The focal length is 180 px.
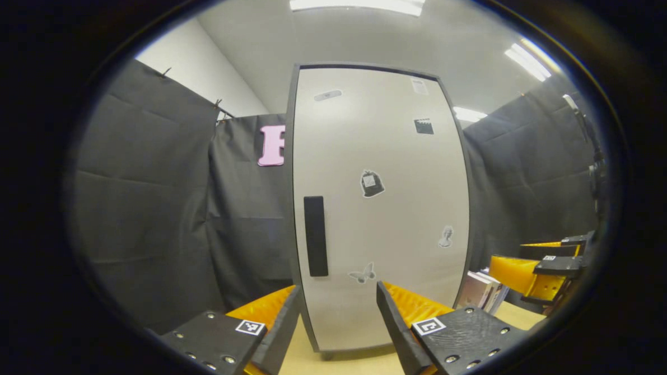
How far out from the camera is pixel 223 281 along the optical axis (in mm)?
454

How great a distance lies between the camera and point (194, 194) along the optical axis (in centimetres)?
45.4

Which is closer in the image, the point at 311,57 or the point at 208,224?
the point at 208,224

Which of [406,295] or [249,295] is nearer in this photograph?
[406,295]

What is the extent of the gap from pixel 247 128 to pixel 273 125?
10.9cm

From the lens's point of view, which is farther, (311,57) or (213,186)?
(311,57)

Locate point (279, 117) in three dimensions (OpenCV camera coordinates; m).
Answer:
(-0.234, -0.343, 0.691)

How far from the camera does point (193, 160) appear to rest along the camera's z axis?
0.467m

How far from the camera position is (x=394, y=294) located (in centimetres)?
10.8

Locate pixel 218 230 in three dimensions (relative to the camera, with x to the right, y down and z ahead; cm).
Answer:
(-38.1, 15.6, 48.8)

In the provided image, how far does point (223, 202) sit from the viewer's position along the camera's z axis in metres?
0.517

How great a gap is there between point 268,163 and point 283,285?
19.22 inches

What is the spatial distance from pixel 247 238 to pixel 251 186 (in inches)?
7.75

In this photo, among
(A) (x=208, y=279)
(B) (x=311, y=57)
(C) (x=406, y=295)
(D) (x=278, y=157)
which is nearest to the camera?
(C) (x=406, y=295)

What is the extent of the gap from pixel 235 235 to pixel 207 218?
0.123 meters

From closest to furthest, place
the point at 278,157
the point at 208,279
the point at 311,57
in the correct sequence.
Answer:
the point at 208,279 → the point at 278,157 → the point at 311,57

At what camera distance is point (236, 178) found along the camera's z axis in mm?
559

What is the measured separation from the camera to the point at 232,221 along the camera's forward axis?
50.9 cm

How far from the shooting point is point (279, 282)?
1.611 ft

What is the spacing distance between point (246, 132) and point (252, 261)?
543 mm

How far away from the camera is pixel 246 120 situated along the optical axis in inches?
25.44

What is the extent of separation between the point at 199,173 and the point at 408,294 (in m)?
0.664

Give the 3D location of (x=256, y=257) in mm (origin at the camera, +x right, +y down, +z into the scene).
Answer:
(-249, 252, 498)
